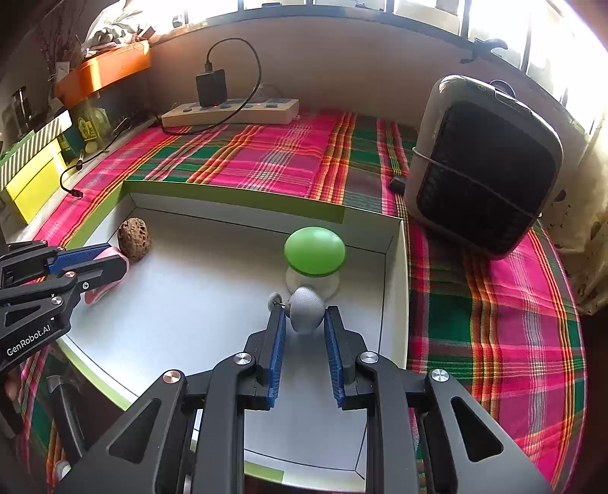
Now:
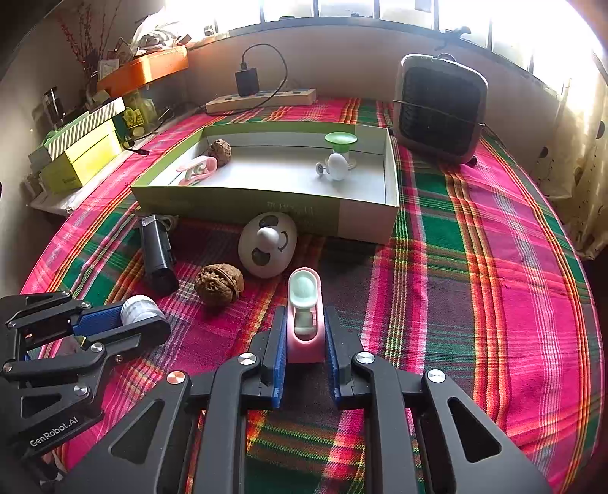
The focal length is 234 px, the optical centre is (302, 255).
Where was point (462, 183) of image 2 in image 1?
[491, 304]
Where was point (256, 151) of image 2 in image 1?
[188, 229]
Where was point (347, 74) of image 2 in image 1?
[342, 82]
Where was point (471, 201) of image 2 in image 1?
[495, 340]
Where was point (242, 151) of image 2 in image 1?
[170, 227]
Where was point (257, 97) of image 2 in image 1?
[221, 111]
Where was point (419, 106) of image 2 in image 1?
[454, 171]
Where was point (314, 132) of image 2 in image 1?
[274, 210]
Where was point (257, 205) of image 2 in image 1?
hidden
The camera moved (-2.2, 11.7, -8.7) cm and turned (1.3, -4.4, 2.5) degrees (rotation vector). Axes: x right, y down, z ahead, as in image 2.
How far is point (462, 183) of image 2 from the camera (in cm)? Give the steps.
Same point in image 1: (491, 304)
Lens distortion: too large to triangulate
Depth ~ 21.2 cm
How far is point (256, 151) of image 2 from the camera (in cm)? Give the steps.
Same point in image 1: (188, 229)
Lens distortion: too large to triangulate
Depth ~ 26.8 cm
